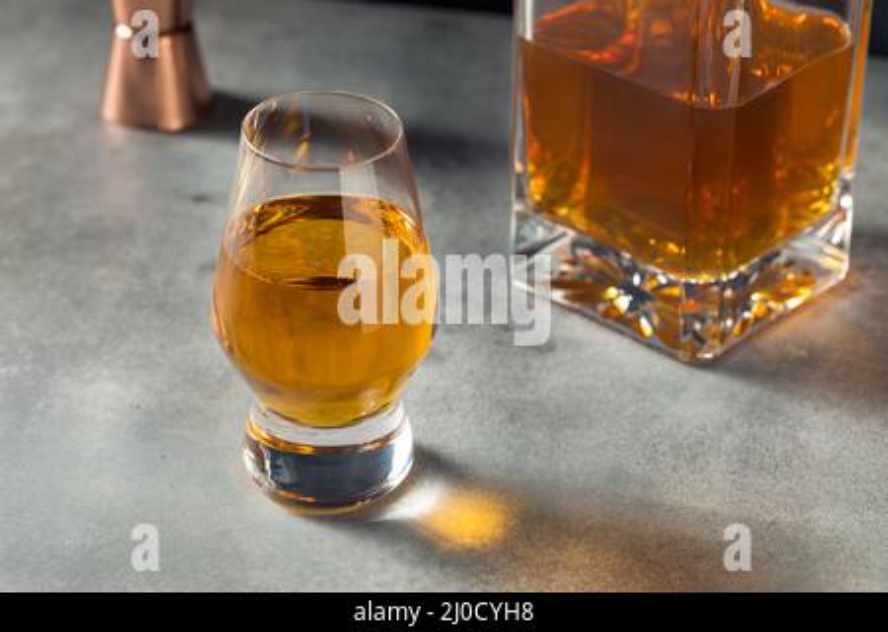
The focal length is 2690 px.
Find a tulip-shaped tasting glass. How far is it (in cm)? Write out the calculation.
Pixel: (326, 295)
Opposite edges: (322, 93), (330, 508)
Apparent size = sqrt((330 - 322)^2 + (508 - 93)^2) = 415 px
Actual size ≈ 11.3 cm
Depth = focal length * actual size / apparent size = 2690 * 11.3 / 415 = 73.2 cm
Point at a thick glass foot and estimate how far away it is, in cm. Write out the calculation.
Pixel: (673, 297)
Opposite edges: (516, 277), (843, 277)
Apparent size = 843 - 516 = 327 px
Actual size ≈ 10.3 cm
Depth = focal length * actual size / apparent size = 2690 * 10.3 / 327 = 84.7 cm
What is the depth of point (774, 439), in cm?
78.7
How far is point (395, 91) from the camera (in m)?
0.996
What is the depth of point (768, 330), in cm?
84.0
